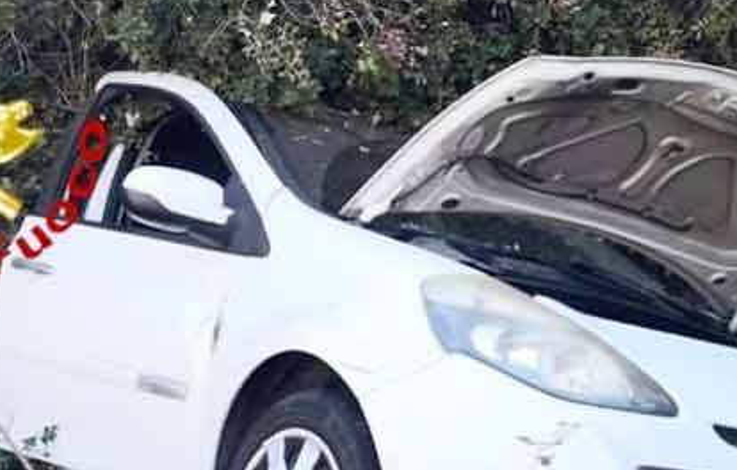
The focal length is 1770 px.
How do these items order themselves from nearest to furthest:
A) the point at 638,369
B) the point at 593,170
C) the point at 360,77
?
1. the point at 638,369
2. the point at 593,170
3. the point at 360,77

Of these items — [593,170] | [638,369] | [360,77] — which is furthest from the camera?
[360,77]

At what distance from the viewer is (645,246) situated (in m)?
5.40

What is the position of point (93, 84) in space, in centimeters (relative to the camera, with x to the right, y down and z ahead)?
(-107, -59, 706)

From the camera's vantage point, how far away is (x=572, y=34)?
6.74 m

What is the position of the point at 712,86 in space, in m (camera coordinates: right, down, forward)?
(0.94, -0.41, 4.77)

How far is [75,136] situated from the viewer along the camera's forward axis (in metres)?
5.98

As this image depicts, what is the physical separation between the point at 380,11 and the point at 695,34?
135 centimetres

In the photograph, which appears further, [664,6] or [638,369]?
[664,6]

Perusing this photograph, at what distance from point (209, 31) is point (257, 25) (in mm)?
230

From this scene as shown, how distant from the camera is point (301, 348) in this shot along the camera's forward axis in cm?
439

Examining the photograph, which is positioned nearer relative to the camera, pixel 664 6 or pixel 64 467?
pixel 64 467

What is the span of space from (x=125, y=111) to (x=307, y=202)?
3.97 feet

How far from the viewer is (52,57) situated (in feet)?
23.4

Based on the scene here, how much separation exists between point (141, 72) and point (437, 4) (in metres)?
1.13

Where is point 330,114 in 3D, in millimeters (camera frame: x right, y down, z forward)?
(-122, -389, 5777)

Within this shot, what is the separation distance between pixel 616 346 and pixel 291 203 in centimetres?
110

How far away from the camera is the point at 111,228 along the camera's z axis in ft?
18.1

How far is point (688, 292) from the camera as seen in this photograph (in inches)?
215

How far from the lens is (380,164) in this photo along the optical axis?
208 inches

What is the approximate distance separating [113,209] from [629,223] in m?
1.66

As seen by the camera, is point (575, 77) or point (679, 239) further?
point (679, 239)

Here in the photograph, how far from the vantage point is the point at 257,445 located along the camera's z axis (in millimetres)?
4488
